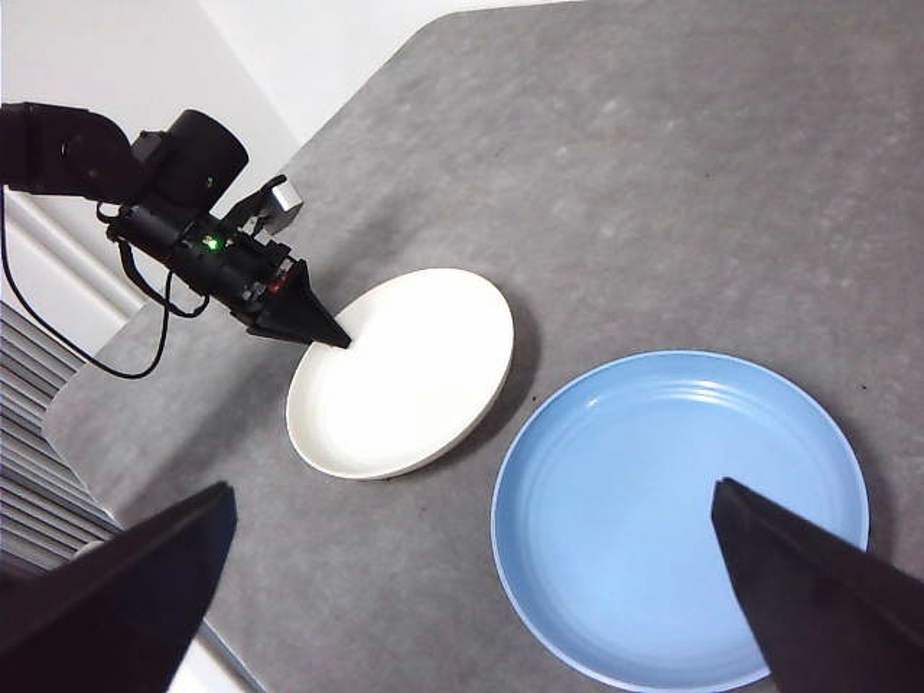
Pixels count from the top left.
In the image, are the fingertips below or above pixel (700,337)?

The fingertips appear below pixel (700,337) in the image.

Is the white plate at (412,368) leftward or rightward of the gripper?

I'm going with left.

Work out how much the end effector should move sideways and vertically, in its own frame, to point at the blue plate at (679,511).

In the end effector's frame, pointing the fingers straight at the blue plate at (679,511) calls for a shift of 4.6 inches to the right and 5.9 inches down.

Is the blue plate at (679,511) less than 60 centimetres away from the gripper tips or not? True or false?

True.

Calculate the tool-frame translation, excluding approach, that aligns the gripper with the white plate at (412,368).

Move 1.9 inches to the left and 5.3 inches down.

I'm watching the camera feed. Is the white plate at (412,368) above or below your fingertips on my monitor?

The white plate at (412,368) appears above the fingertips in the picture.

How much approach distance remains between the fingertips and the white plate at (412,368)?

14.7 inches from the fingertips.

